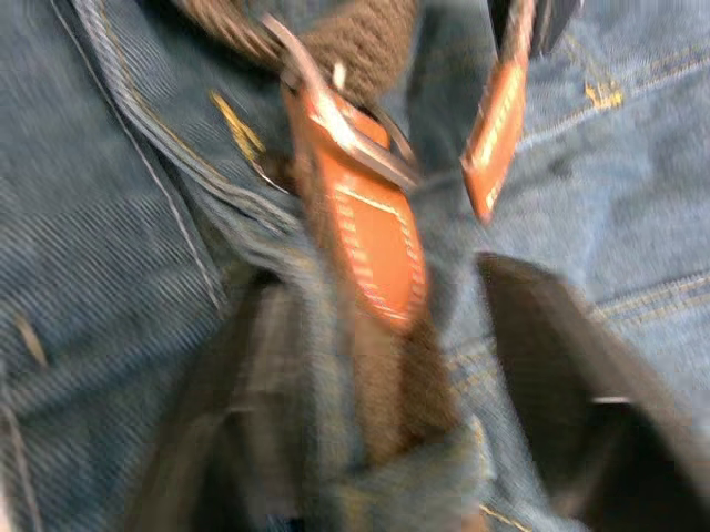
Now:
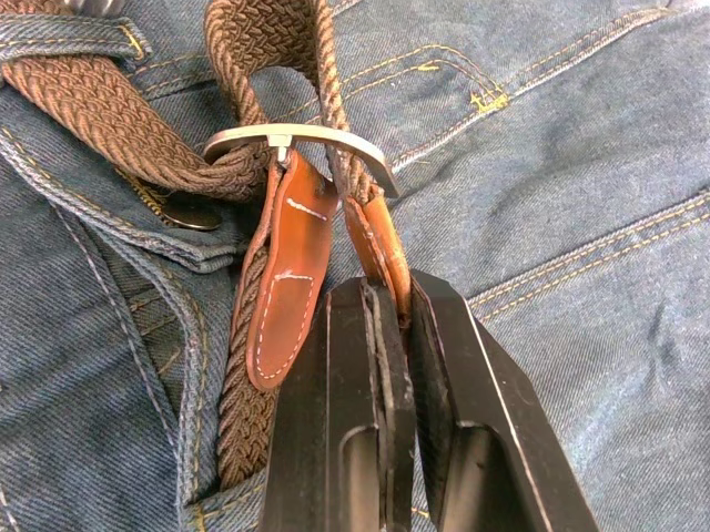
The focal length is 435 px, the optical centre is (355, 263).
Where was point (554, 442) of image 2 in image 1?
on the gripper
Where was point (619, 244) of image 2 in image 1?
out of view
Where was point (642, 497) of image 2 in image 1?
out of view
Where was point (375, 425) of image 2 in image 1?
moved
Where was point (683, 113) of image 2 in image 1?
out of view
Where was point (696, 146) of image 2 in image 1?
out of view
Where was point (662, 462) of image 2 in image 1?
out of view
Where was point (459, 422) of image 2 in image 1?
on the gripper
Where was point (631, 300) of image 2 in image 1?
out of view
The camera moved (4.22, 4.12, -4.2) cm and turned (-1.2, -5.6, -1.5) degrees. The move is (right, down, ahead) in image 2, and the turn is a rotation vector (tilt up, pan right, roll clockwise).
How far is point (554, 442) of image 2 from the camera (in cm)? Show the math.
In image 1: it moves with the camera, so can't triangulate
Estimated depth ≈ 5.6 cm
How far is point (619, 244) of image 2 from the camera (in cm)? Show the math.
In image 1: out of view, so can't triangulate
Estimated depth ≈ 17.3 cm
